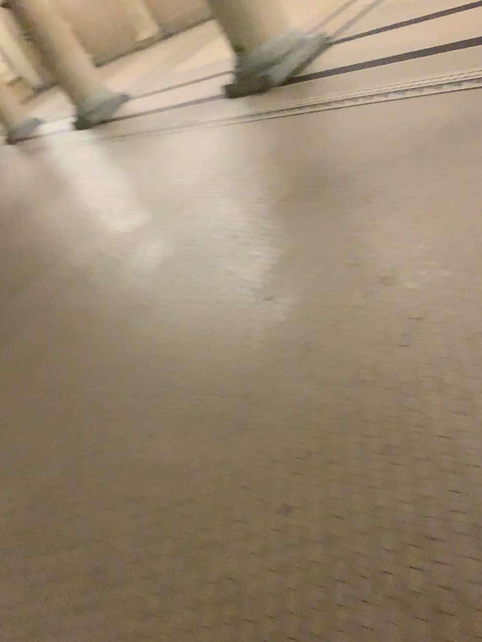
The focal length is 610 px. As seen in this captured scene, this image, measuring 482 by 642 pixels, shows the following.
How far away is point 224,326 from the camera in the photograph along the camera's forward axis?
253 cm

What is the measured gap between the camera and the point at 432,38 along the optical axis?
424cm

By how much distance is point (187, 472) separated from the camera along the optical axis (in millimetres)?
1915

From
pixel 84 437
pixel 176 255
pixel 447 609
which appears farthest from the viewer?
pixel 176 255

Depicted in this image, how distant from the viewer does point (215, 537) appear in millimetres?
1639

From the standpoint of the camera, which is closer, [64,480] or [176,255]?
[64,480]

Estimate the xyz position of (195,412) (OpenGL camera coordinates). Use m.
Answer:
(-0.16, -0.32, -2.15)

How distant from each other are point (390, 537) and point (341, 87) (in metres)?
3.83

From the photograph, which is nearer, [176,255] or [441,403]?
[441,403]

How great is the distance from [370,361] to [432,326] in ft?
0.71

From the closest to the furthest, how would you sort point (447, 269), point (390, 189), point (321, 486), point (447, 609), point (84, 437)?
1. point (447, 609)
2. point (321, 486)
3. point (447, 269)
4. point (84, 437)
5. point (390, 189)

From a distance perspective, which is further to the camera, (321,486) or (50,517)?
(50,517)

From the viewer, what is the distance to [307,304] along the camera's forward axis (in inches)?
92.3

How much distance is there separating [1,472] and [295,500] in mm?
1464

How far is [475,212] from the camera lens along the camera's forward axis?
7.39ft

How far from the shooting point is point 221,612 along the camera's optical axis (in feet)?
4.74

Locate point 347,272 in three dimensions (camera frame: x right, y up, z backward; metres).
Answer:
(0.41, 0.19, -2.38)

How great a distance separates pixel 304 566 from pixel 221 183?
3.08m

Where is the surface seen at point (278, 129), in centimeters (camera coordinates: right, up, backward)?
(27, 139, -444)

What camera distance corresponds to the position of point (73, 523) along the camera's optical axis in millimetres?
2002

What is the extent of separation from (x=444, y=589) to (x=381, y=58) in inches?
162

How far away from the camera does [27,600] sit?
5.98 ft

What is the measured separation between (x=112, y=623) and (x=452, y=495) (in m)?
0.93
